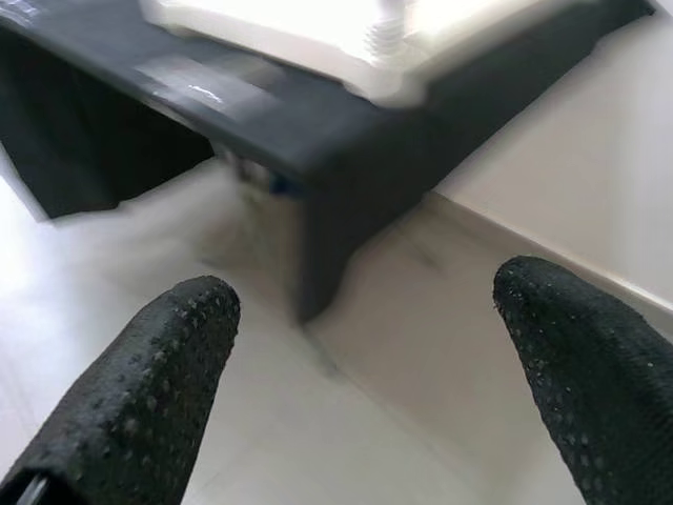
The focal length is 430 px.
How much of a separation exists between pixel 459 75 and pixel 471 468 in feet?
2.43

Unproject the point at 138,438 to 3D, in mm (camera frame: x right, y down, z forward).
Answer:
(-28, 26, 60)

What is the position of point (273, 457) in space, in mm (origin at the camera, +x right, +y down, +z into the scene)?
(-131, 404, 843)

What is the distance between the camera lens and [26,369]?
1.00 metres

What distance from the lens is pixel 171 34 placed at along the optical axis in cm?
50.4

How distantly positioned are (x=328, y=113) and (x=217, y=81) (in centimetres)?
13.4

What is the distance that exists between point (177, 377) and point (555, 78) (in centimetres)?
61.0

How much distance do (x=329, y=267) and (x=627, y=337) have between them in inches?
11.34

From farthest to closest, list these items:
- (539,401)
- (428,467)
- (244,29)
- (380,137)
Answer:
(428,467) → (244,29) → (380,137) → (539,401)

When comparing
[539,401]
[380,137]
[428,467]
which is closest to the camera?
[539,401]

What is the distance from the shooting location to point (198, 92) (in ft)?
1.29

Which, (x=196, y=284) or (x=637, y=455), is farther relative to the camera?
(x=196, y=284)

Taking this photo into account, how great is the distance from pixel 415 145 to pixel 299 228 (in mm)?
137

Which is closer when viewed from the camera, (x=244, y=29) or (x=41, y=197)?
(x=244, y=29)

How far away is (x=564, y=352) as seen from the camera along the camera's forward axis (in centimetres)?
7.8

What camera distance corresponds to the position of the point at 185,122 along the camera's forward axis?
37.2 cm

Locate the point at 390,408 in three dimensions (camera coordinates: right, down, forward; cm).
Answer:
(10.6, 33.1, 90.8)

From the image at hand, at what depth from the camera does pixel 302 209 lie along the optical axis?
0.31m

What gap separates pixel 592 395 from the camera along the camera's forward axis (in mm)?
70

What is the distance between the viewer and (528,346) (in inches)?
3.46

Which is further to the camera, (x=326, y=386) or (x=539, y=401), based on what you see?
(x=326, y=386)

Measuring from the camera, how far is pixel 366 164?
0.34 metres

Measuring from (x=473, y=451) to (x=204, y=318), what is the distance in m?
0.90
